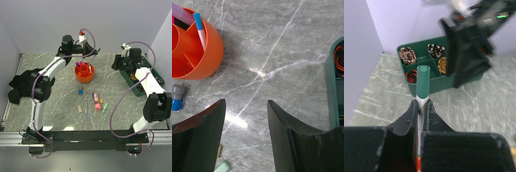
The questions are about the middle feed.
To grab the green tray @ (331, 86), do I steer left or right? right
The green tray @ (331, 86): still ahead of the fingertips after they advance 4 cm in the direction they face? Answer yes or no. yes
